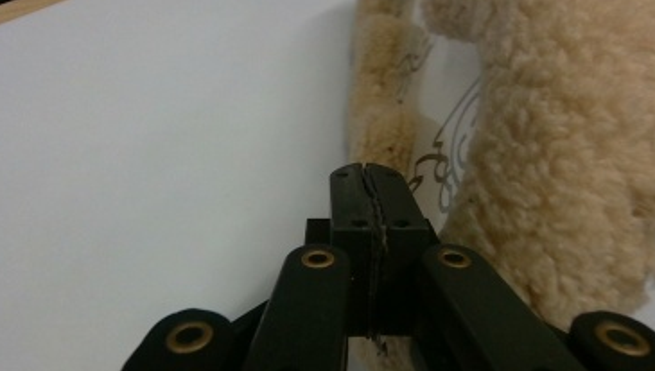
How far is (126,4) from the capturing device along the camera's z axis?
326 millimetres

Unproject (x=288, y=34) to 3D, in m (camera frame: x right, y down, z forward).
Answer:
(-0.030, -0.114, 0.293)

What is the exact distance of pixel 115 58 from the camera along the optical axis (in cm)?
27.4

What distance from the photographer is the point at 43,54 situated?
278mm

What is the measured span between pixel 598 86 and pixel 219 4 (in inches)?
12.18

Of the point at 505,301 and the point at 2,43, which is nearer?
the point at 505,301

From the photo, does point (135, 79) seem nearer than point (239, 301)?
No

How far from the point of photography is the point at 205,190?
19.6 centimetres

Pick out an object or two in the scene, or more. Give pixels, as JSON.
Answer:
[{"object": "fleece", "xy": [564, 149]}]

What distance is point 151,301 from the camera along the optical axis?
158 millimetres

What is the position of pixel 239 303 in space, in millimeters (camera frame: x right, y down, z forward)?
(-36, 48, 157)

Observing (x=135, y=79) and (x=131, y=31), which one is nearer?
(x=135, y=79)

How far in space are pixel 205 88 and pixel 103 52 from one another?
3.69 inches

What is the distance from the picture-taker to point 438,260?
0.074m

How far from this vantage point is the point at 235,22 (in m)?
0.305

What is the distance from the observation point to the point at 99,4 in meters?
0.327

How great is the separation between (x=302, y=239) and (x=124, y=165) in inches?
4.25

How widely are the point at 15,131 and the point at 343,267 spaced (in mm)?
245
